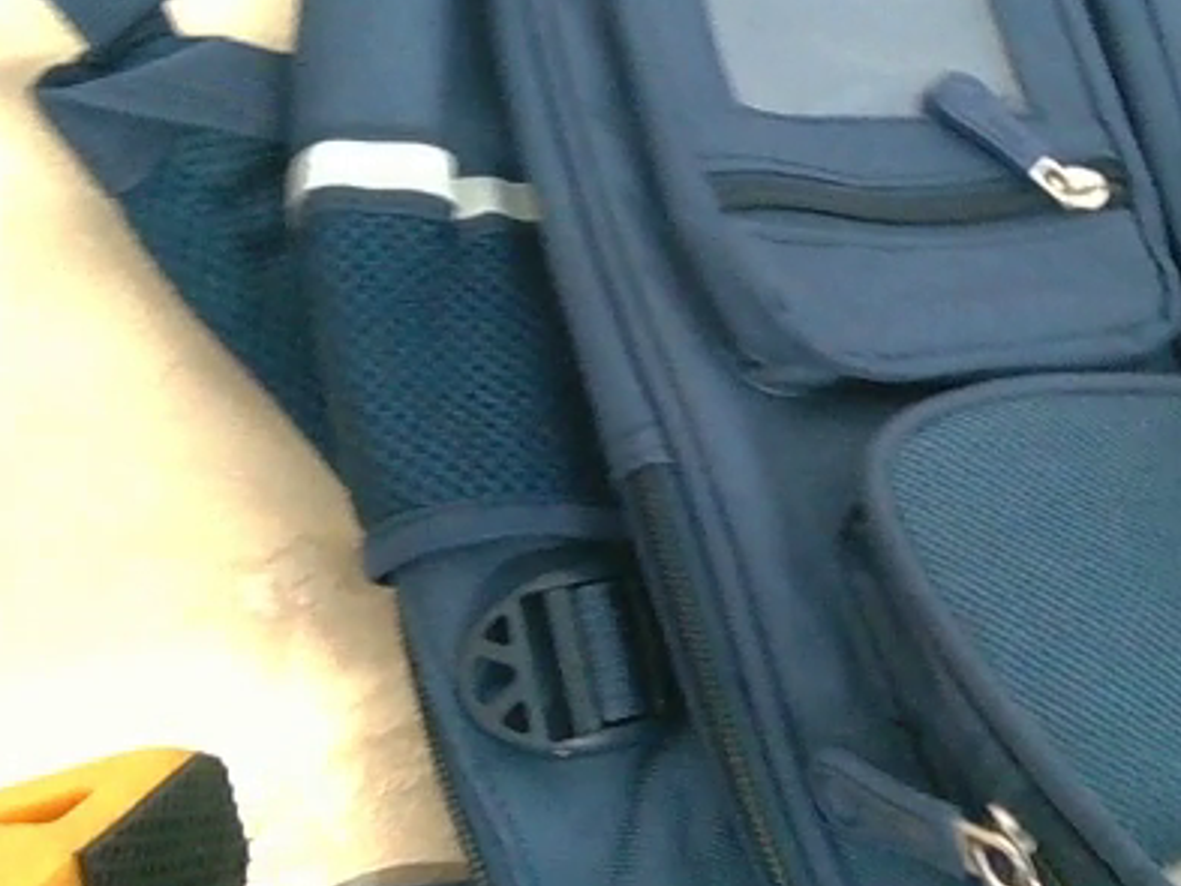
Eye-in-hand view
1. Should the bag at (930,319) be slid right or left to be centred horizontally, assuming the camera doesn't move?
Left.
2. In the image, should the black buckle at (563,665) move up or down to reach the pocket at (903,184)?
Up.
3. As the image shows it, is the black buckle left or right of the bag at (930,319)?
Left.
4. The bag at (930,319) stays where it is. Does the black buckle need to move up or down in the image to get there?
Up.
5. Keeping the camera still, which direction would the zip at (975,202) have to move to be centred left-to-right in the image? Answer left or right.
Left.
